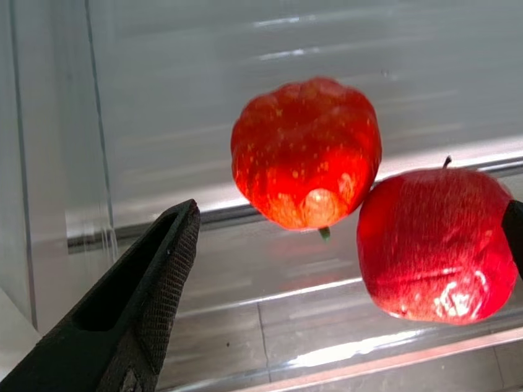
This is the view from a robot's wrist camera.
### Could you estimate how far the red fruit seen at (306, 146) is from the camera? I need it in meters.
Approximately 0.182 m.

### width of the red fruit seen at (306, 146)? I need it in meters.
Approximately 0.073 m.

